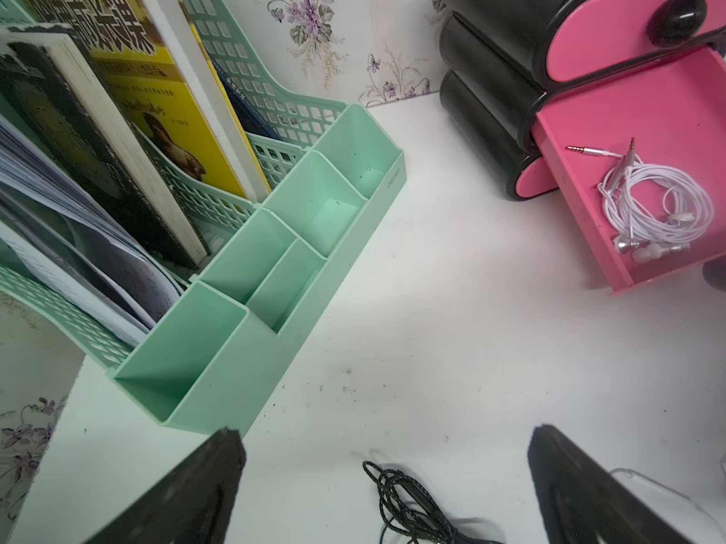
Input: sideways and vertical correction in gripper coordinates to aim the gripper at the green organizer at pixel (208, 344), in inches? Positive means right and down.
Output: [-6.1, +3.5]
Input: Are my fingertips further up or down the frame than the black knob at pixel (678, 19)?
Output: down
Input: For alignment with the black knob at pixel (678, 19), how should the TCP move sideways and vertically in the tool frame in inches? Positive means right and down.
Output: [+7.9, -5.4]
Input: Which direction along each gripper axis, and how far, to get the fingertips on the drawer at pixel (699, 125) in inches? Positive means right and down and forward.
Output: [+11.2, -2.8, +9.5]
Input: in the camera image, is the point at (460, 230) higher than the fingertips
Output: yes
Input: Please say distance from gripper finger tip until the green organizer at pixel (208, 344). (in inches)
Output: 9.2
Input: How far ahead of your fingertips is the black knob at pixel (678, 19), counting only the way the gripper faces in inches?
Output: 7.7
